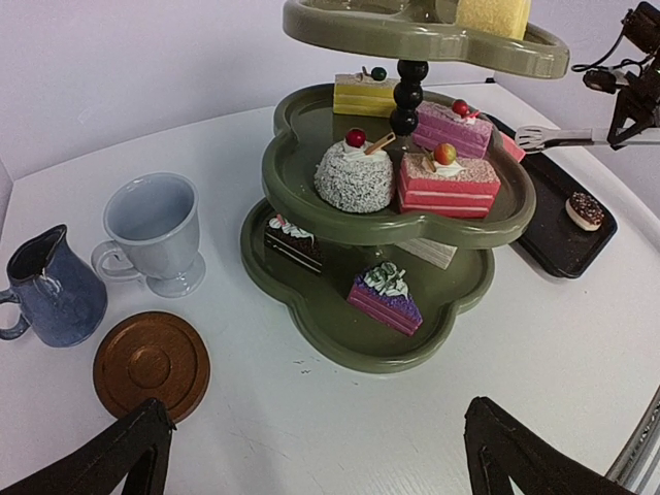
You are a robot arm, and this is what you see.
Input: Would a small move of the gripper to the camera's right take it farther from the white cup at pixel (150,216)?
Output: yes
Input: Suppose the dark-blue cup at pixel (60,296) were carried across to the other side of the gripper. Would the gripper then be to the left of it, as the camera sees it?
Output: yes
